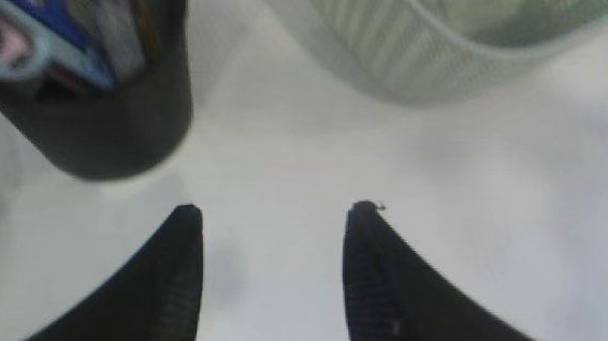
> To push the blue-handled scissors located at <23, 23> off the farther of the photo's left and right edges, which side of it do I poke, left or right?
left
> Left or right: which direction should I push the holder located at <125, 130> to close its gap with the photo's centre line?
right
